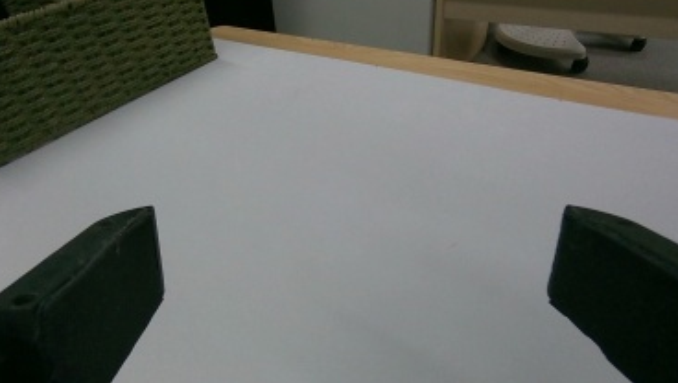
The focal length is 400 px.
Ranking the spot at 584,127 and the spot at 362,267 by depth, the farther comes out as the spot at 584,127.
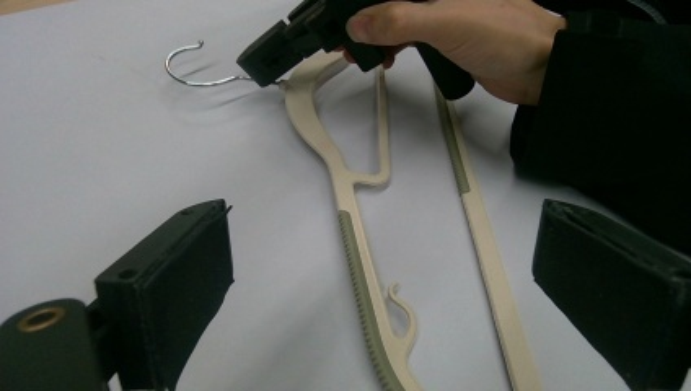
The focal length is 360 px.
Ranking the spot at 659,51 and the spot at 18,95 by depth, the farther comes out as the spot at 18,95.
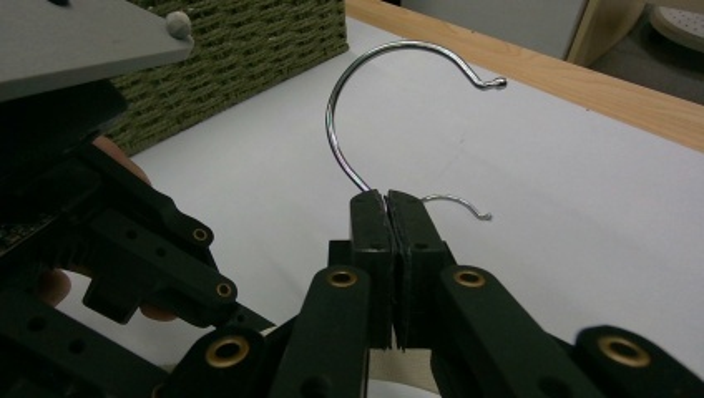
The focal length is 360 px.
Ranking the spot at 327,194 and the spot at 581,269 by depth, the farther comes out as the spot at 327,194.
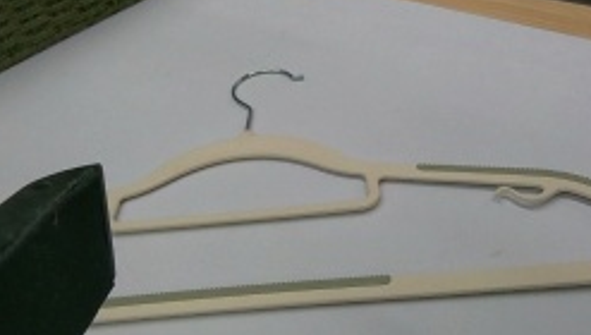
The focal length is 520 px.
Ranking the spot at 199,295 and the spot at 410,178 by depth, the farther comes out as the spot at 410,178.
